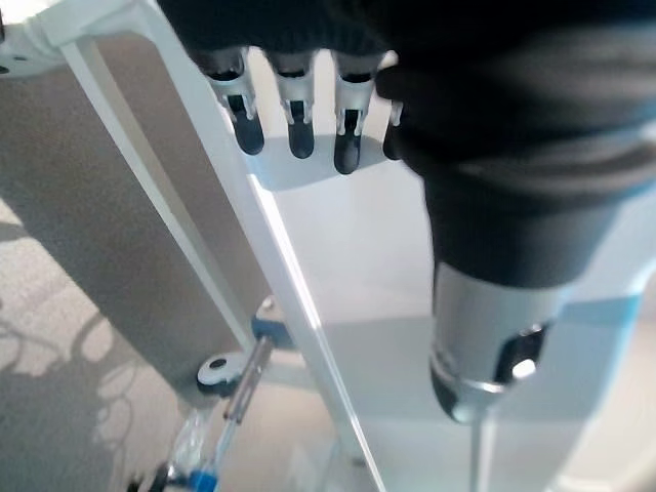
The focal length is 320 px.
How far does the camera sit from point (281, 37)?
0.07 m

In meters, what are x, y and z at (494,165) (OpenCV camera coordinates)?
(0.025, -0.016, 0.052)

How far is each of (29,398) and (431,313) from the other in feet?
2.00

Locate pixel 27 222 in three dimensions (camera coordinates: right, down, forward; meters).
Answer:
(-0.451, -0.057, 0.467)

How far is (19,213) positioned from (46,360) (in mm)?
226

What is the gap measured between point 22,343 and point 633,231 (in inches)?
27.28

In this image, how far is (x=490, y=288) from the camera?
66 millimetres

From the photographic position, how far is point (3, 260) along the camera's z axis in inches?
17.58

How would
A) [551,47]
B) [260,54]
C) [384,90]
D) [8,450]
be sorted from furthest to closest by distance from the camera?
[8,450] > [260,54] > [384,90] > [551,47]

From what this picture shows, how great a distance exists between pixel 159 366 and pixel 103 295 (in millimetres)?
203

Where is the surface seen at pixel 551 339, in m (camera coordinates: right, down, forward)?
(0.131, 0.047, 0.196)

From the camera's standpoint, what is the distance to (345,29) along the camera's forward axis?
65 mm

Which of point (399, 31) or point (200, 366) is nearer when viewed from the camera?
point (399, 31)

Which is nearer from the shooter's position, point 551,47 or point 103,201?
point 551,47

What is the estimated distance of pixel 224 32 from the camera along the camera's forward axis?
0.07m

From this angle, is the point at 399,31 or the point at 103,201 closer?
the point at 399,31

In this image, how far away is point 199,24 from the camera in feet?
0.24

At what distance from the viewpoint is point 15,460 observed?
462mm

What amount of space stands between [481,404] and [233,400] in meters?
0.32

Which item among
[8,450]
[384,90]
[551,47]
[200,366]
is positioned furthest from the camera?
[200,366]

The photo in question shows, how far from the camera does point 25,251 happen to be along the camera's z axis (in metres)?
0.47

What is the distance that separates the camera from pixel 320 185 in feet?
0.62

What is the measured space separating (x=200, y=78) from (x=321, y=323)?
0.18 metres
